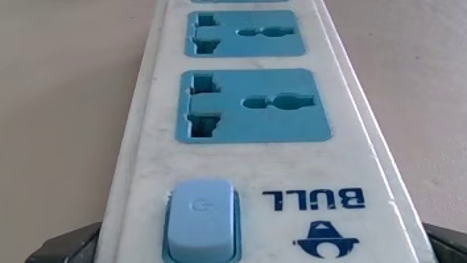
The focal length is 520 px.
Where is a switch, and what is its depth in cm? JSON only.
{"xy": [202, 221], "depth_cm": 8.5}
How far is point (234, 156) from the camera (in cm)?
10.4
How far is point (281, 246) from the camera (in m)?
0.085
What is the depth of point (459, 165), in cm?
15.5
